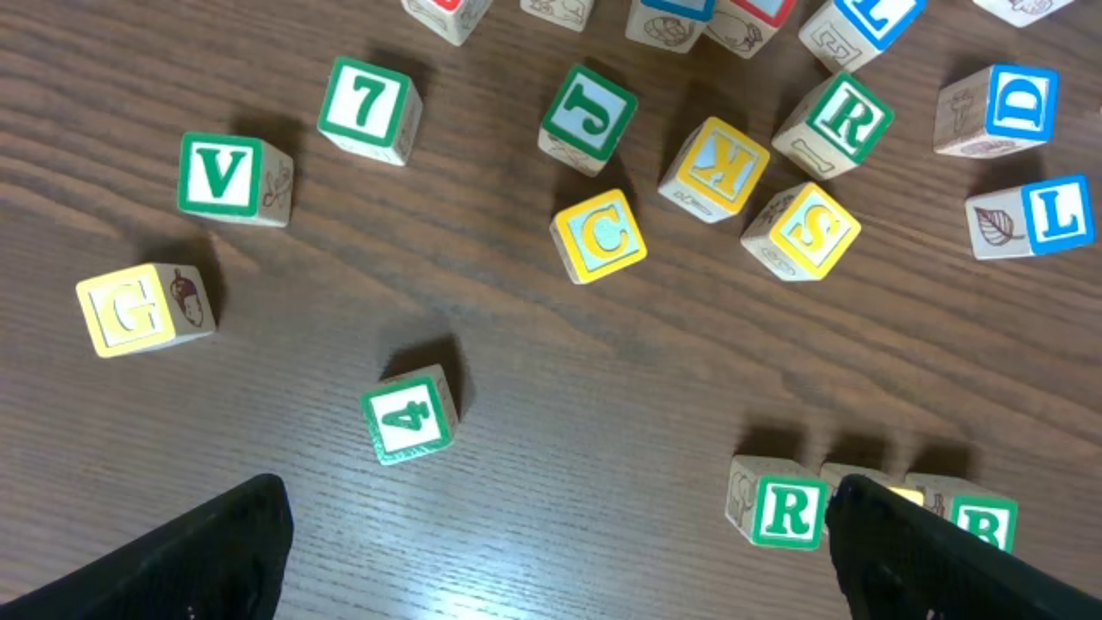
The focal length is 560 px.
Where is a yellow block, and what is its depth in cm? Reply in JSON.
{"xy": [594, 229], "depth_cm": 22.2}
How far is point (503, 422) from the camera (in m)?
0.252
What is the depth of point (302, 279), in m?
0.244
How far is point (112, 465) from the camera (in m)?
0.241
